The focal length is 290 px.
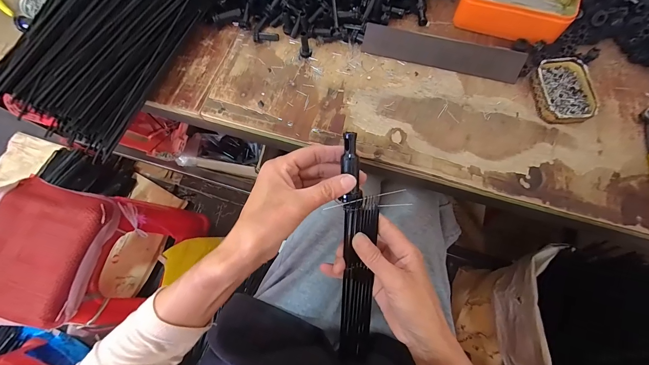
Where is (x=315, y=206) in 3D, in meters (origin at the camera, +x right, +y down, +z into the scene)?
(-0.008, 0.022, 0.263)

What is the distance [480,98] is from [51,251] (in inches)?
34.29

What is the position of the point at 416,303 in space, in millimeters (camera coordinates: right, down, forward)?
(85, 111, 263)

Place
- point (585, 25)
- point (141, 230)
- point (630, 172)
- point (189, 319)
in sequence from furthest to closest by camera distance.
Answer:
point (141, 230)
point (585, 25)
point (630, 172)
point (189, 319)

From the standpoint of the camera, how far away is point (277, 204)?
0.836ft

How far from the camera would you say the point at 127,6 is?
0.373m

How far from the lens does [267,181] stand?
0.878 feet

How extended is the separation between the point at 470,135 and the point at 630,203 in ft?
0.626

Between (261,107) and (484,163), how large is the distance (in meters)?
0.308

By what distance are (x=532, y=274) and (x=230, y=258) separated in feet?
2.107

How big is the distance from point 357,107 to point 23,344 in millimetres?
1384

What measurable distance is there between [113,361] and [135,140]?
1.137m

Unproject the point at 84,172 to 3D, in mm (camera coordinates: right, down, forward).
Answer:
(-894, -37, 1067)

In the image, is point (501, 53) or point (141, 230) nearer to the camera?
point (501, 53)

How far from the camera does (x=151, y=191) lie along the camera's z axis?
3.723 feet

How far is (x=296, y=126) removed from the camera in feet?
1.303

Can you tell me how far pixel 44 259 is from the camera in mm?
606

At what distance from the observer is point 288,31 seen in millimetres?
437

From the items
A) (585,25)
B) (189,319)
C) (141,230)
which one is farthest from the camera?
(141,230)

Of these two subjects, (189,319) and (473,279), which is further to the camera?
(473,279)

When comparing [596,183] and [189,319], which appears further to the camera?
[596,183]

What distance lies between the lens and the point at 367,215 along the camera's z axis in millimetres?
294

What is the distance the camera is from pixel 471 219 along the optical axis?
959mm
